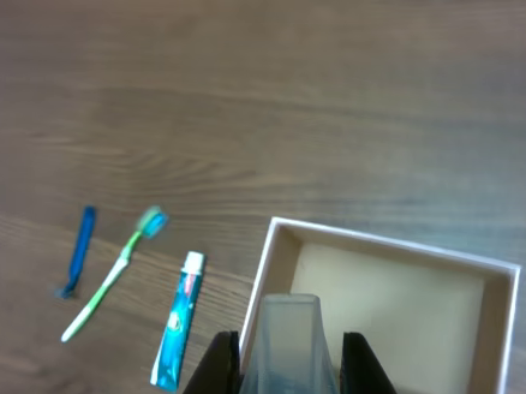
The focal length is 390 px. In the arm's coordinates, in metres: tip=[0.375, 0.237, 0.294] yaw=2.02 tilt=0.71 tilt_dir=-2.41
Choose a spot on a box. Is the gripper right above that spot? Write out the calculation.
Box: pixel (418, 294)
Where the gripper would land: (363, 325)
Error right in the picture ≈ 0.053 m
Error up in the picture ≈ 0.029 m
Picture right, in the arm's axes = (cos(yaw), sin(yaw)) = (cos(2.02), sin(2.02)) = (-0.434, 0.901)
Picture up, in the arm's axes = (-sin(yaw), cos(yaw)) = (-0.901, -0.434)
Move = error right × picture right + error up × picture up = 0.053 × (-0.434, 0.901) + 0.029 × (-0.901, -0.434) = (-0.049, 0.035) m
New position = tip + move = (0.375, 0.237) + (-0.049, 0.035) = (0.326, 0.272) m
Distance to move = √((-0.049)² + 0.035²) = 0.060 m
Lined up (within 0.02 m)? 0.060 ≥ 0.02, so no
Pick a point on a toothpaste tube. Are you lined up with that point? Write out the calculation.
Toothpaste tube: pixel (165, 376)
Where the gripper would land: (363, 325)
Error right in the picture ≈ -0.210 m
Error up in the picture ≈ -0.056 m
Picture right, in the arm's axes = (cos(yaw), sin(yaw)) = (cos(2.02), sin(2.02)) = (-0.434, 0.901)
Picture up, in the arm's axes = (-sin(yaw), cos(yaw)) = (-0.901, -0.434)
Move = error right × picture right + error up × picture up = -0.210 × (-0.434, 0.901) + (-0.056) × (-0.901, -0.434) = (0.142, -0.165) m
New position = tip + move = (0.375, 0.237) + (0.142, -0.165) = (0.517, 0.072) m
Distance to move = √(0.142² + (-0.165)²) = 0.218 m
Lined up (within 0.02 m)? 0.218 ≥ 0.02, so no
